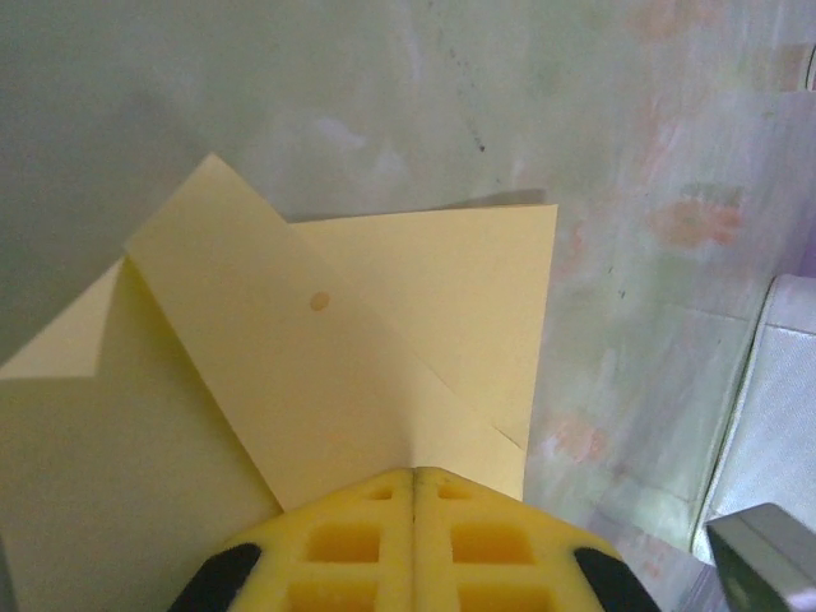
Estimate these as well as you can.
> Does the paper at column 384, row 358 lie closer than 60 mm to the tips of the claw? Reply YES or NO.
YES.
